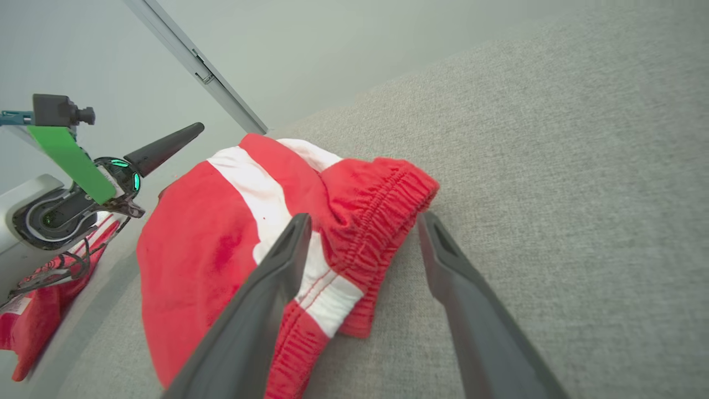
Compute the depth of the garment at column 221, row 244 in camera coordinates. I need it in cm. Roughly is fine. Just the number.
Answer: 16
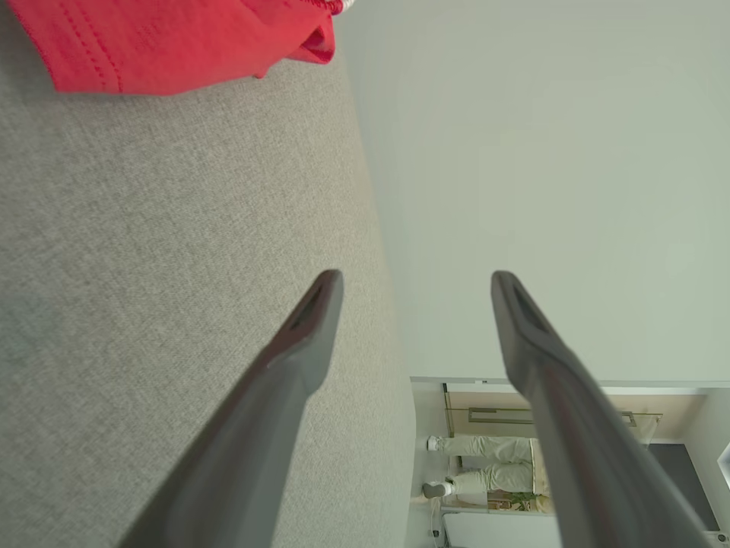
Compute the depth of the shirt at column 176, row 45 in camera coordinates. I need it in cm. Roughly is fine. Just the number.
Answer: 12
